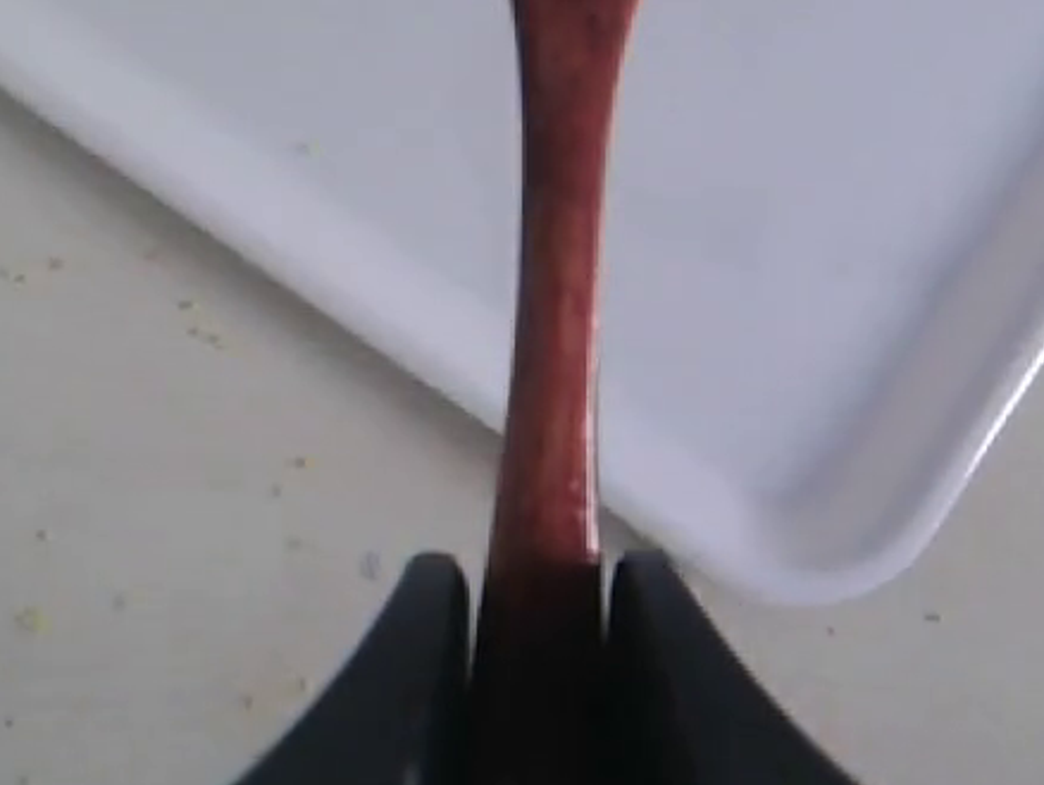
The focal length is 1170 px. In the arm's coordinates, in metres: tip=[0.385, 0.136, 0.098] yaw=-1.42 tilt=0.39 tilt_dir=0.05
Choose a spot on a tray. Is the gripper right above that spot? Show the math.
Tray: at (937, 32)
Spot straight below the gripper: (537, 638)
Error right in the image ≈ 0.084 m
Error up in the image ≈ 0.096 m
Image right, in the arm's axes = (cos(yaw), sin(yaw)) = (cos(-1.42), sin(-1.42)) = (0.150, -0.989)
Image up, in the arm's axes = (-sin(yaw), cos(yaw)) = (0.989, 0.150)
Move = error right × image right + error up × image up = 0.084 × (0.150, -0.989) + 0.096 × (0.989, 0.150) = (0.108, -0.069) m
Target = tip + move = (0.385, 0.136) + (0.108, -0.069) = (0.493, 0.067) m
Distance to move = √(0.108² + (-0.069)²) = 0.128 m
Lined up (within 0.02 m)? 0.128 ≥ 0.02, so no
